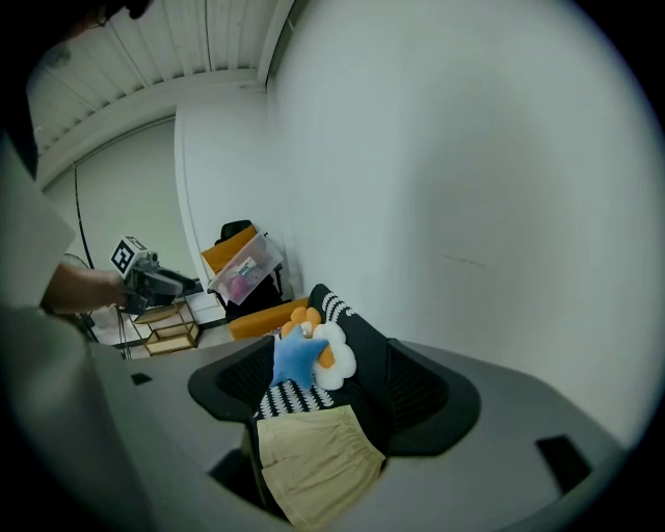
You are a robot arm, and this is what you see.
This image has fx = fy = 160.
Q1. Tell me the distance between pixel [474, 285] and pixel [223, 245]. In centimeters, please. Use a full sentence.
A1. Pixel [474, 285] and pixel [223, 245] are 162.1 cm apart.

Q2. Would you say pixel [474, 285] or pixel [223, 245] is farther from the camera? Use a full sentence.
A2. Comparing how far pixel [474, 285] and pixel [223, 245] are from the camera, the farther is pixel [223, 245].

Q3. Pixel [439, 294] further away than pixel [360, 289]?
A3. No.

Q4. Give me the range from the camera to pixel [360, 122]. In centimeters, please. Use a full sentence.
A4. The scene depth at pixel [360, 122] is 41.3 cm.

